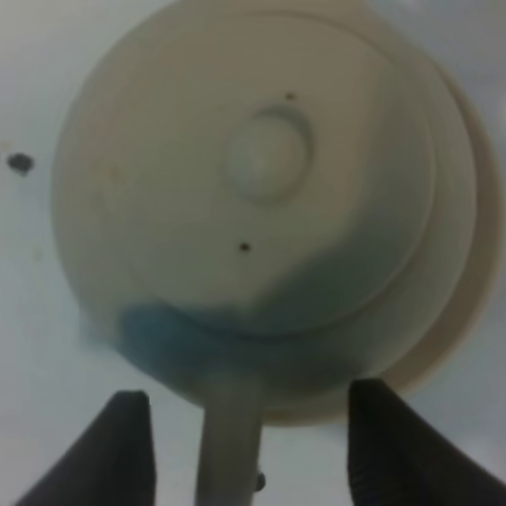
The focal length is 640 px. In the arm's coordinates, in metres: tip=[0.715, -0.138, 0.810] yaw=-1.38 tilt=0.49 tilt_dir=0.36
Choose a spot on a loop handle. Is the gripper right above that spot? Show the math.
Loop handle: at (231, 436)
Where the gripper would land: (233, 414)
Gap right in the picture ≈ 0.000 m
Gap up in the picture ≈ -0.003 m
Picture right, in the arm's axes = (cos(yaw), sin(yaw)) = (cos(-1.38), sin(-1.38)) = (0.190, -0.982)
Picture up, in the arm's axes = (-sin(yaw), cos(yaw)) = (0.982, 0.190)
Move = gap right × picture right + gap up × picture up = 0.000 × (0.190, -0.982) + (-0.003) × (0.982, 0.190) = (-0.003, -0.001) m
New position = tip + move = (0.715, -0.138) + (-0.003, -0.001) = (0.712, -0.139) m
Length of the move = √((-0.003)² + (-0.001)²) = 0.003 m
Lined up (within 0.02 m)? 0.003 < 0.02, so yes
